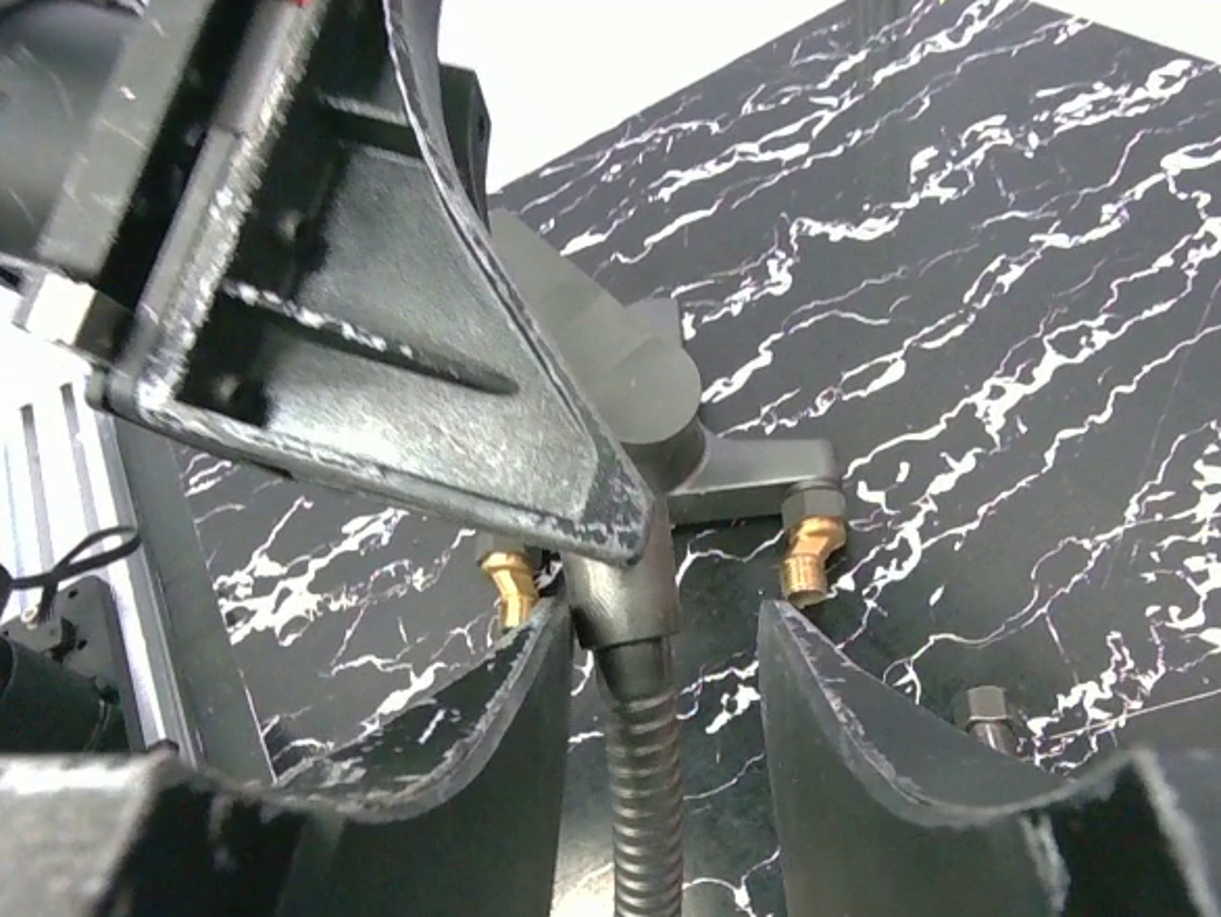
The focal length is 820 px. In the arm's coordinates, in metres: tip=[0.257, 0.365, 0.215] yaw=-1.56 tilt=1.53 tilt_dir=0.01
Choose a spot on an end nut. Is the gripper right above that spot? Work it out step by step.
End nut: pixel (628, 595)
Going straight down, the gripper lands at: (665, 615)
Error right in the image ≈ -0.005 m
Error up in the image ≈ 0.000 m
Image right, in the arm's axes = (cos(yaw), sin(yaw)) = (cos(-1.56), sin(-1.56)) = (0.011, -1.000)
Image up, in the arm's axes = (-sin(yaw), cos(yaw)) = (1.000, 0.011)
Move = error right × image right + error up × image up = -0.005 × (0.011, -1.000) + 0.000 × (1.000, 0.011) = (0.000, 0.005) m
Goal = tip + move = (0.257, 0.365) + (0.000, 0.005) = (0.257, 0.370) m
Length of the move = √(0.000² + 0.005²) = 0.005 m
Lined up (within 0.02 m)? 0.005 < 0.02, so yes
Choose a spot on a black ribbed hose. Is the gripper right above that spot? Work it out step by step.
Black ribbed hose: pixel (649, 836)
Going straight down, the gripper lands at: (665, 615)
Error right in the image ≈ -0.008 m
Error up in the image ≈ -0.032 m
Image right, in the arm's axes = (cos(yaw), sin(yaw)) = (cos(-1.56), sin(-1.56)) = (0.011, -1.000)
Image up, in the arm's axes = (-sin(yaw), cos(yaw)) = (1.000, 0.011)
Move = error right × image right + error up × image up = -0.008 × (0.011, -1.000) + (-0.032) × (1.000, 0.011) = (-0.032, 0.008) m
Goal = tip + move = (0.257, 0.365) + (-0.032, 0.008) = (0.225, 0.373) m
Length of the move = √((-0.032)² + 0.008²) = 0.033 m
Lined up (within 0.02 m)? 0.033 ≥ 0.02, so no
